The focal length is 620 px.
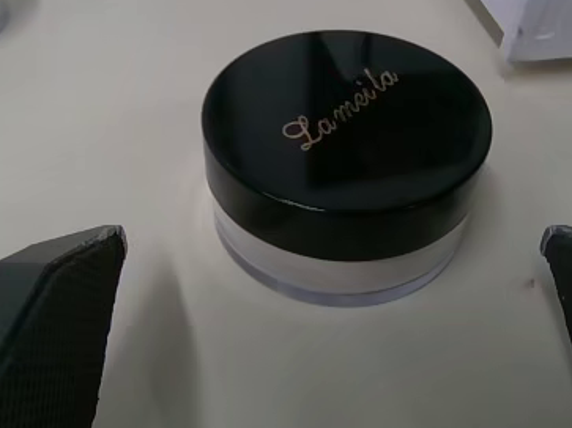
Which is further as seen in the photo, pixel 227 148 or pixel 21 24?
pixel 21 24

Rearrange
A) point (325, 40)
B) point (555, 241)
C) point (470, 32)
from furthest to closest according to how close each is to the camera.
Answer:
point (470, 32) > point (325, 40) > point (555, 241)

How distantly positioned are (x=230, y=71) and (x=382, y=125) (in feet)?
0.100

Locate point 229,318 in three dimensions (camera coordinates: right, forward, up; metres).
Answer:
(-0.010, 0.111, -0.018)

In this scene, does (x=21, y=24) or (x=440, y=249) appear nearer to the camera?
(x=440, y=249)

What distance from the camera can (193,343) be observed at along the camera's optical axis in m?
0.108

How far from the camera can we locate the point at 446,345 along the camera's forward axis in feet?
0.353

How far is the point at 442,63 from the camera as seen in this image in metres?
0.119

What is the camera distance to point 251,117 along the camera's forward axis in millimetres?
108

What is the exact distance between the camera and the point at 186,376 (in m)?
0.104

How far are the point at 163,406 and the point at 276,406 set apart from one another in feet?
0.059

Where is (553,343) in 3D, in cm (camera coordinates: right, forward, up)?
(4.6, 10.7, -2.2)

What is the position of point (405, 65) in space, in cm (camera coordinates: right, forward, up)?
(2.3, 11.8, 2.8)

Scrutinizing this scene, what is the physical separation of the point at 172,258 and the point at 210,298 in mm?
12

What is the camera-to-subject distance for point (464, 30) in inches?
6.75

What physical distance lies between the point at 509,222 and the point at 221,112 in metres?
0.061

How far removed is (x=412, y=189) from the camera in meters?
0.098

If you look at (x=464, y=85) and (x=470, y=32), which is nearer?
(x=464, y=85)

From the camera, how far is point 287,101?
11.0 cm

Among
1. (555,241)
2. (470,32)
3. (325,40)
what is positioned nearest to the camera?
(555,241)

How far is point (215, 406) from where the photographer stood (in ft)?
0.331

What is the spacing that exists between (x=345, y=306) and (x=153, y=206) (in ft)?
0.145
